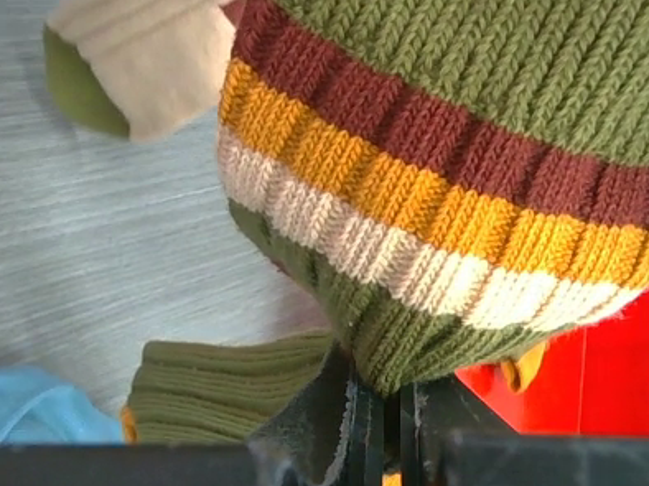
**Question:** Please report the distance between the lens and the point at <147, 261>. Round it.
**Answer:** 0.40 m.

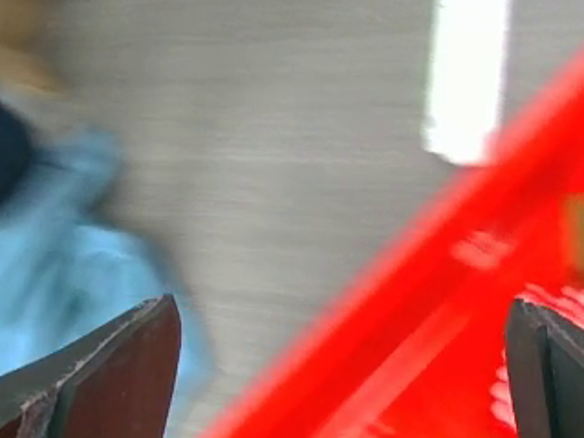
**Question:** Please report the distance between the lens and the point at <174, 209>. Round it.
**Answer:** 0.52 m.

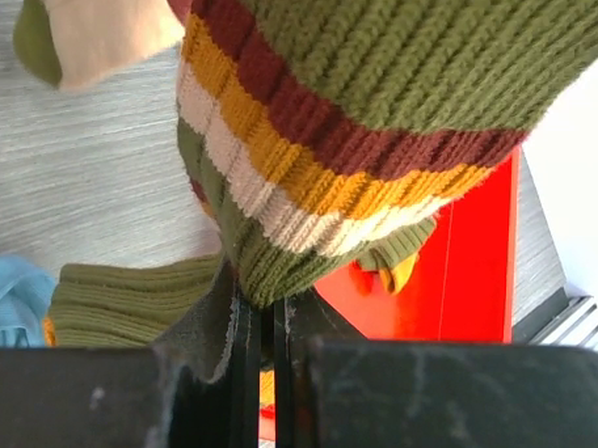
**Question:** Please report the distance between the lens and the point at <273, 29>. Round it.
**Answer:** 0.07 m.

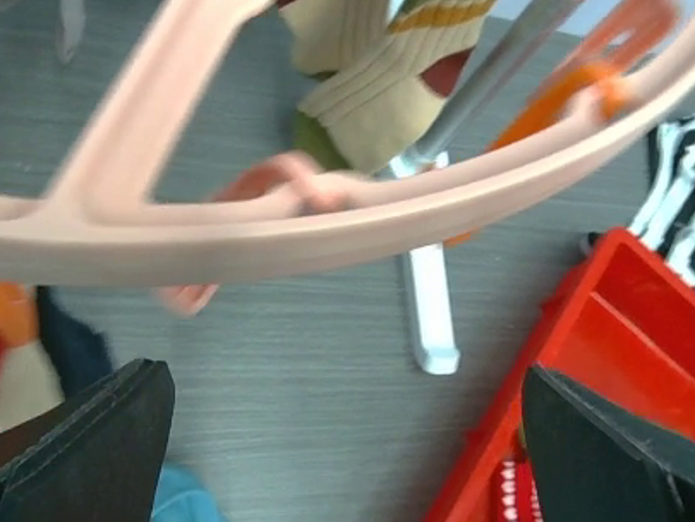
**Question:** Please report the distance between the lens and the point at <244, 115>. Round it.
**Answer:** 0.57 m.

